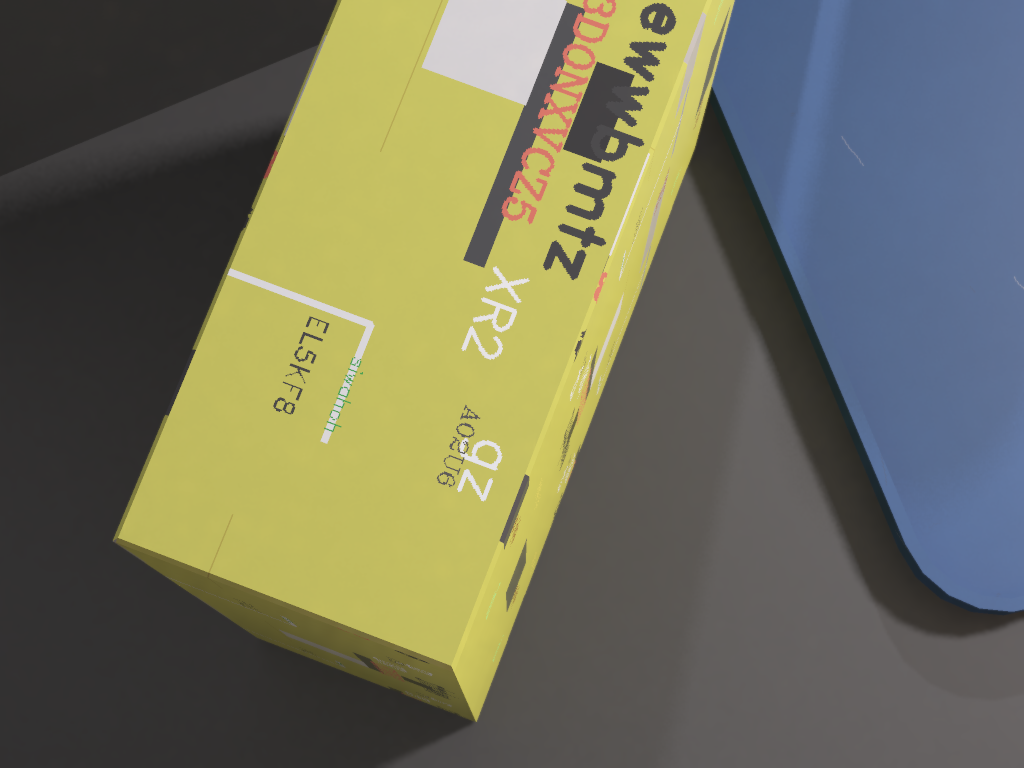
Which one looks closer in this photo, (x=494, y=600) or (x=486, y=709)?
(x=494, y=600)

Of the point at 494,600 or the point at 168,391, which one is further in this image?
the point at 168,391

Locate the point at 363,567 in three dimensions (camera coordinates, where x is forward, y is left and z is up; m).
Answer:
(0.370, 0.024, -0.030)

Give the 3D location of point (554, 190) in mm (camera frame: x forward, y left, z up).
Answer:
(382, -7, 33)

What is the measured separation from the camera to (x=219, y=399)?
0.376 m

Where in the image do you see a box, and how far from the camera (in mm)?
(423,327), 378 mm

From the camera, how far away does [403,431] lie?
1.229ft

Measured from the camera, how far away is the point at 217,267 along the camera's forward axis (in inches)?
23.59

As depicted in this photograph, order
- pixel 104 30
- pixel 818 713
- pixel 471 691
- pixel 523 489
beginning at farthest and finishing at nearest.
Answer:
pixel 818 713 > pixel 104 30 > pixel 471 691 > pixel 523 489

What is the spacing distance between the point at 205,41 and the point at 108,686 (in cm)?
16.8

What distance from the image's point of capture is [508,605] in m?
0.496

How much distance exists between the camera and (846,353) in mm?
591

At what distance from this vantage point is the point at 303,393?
0.376 meters

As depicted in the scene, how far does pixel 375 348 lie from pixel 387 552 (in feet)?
0.113

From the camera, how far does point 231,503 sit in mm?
372

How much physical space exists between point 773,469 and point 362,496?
23.6 centimetres

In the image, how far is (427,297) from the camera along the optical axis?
1.243ft

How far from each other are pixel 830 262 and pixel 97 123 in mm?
198
